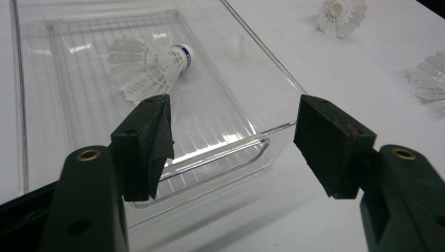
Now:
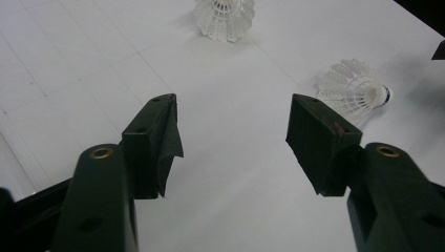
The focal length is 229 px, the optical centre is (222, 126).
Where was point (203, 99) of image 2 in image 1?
[321, 64]
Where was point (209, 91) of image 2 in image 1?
[325, 61]
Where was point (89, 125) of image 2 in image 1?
[249, 59]
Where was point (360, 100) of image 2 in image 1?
out of view
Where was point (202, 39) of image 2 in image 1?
[318, 32]
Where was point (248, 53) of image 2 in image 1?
[352, 46]
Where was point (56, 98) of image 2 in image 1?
[229, 42]
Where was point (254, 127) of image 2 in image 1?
[360, 89]
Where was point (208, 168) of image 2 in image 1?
hidden
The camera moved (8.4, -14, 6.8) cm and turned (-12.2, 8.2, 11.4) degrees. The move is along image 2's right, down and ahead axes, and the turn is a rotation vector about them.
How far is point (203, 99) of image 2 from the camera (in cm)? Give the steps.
Match in image 1: (321, 64)
Lens distortion: small
Corrected for the turn = (321, 64) rotated by (12.2, -8.2, -11.4) degrees = (272, -4)
Shift in y = -4 - 99 = -103 px
Pixels from centre = -4 - 126 = -130 px
Depth = (focal length * move down - pixels from centre * move ahead) / shift = (229 * (-14) - (-130) * 6.8) / (-103) = (-3206 - (-884)) / (-103) = -2322 / (-103) = 22.5 cm
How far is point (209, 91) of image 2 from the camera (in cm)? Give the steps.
Match in image 1: (325, 61)
Lens distortion: small
Corrected for the turn = (325, 61) rotated by (12.2, -8.2, -11.4) degrees = (275, -8)
Shift in y = -8 - 91 = -99 px
Pixels from centre = -8 - 126 = -134 px
Depth = (focal length * move down - pixels from centre * move ahead) / shift = (229 * (-14) - (-134) * 6.8) / (-99) = (-3206 - (-911.2)) / (-99) = -2294.8 / (-99) = 23.2 cm
